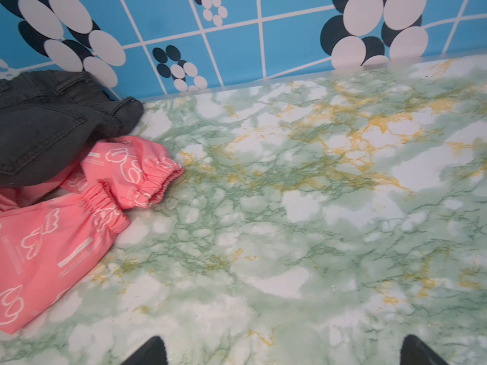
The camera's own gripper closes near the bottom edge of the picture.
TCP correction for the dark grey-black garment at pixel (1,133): 35.4 centimeters to the left / 3.0 centimeters up
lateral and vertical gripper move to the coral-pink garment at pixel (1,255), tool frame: 31.9 centimeters to the left / 8.2 centimeters down
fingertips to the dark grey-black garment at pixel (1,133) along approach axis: 26.2 centimeters
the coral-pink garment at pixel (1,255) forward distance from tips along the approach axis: 17.0 centimeters
